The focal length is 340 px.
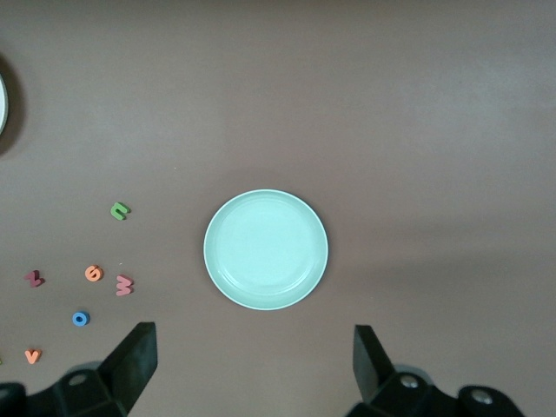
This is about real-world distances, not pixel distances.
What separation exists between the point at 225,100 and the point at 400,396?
1.655 feet

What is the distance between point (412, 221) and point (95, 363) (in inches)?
23.96

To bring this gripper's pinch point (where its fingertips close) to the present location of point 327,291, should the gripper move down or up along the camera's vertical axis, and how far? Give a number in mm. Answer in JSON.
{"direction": "down", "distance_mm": 79}

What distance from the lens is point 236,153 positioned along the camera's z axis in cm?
54.2

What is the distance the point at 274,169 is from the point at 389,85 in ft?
0.734

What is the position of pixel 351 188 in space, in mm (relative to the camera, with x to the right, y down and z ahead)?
(116, -35, 547)

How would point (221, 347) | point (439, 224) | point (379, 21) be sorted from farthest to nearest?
point (221, 347) > point (439, 224) > point (379, 21)

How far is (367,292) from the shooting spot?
1.871 feet

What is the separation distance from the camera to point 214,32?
517 millimetres

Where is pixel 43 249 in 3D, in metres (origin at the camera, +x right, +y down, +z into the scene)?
(-0.405, 0.068, 0.571)

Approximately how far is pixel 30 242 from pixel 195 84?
38.9 cm

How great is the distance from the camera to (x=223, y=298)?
22.73 inches

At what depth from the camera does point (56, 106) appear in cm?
53.6

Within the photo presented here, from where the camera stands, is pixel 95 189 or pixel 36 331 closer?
pixel 95 189

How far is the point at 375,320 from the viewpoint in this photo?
1.894ft

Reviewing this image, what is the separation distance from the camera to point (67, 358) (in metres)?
0.599

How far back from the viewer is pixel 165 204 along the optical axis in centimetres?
55.6

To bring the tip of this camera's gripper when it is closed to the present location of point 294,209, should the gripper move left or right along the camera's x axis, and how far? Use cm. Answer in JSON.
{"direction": "right", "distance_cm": 3.5}

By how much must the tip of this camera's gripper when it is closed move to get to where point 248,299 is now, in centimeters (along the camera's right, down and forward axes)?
(-4.3, 9.0, 39.8)

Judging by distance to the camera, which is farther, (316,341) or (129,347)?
(316,341)

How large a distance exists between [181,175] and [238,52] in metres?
0.215

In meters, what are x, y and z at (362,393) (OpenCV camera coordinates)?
(0.033, 0.072, 0.132)

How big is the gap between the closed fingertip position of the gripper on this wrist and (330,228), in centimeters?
40.5

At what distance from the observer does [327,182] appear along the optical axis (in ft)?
1.791

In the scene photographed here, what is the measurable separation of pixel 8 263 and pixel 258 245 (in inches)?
17.14

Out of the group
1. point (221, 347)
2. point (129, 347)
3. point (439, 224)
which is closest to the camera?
point (129, 347)

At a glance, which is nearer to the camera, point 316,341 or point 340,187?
point 340,187
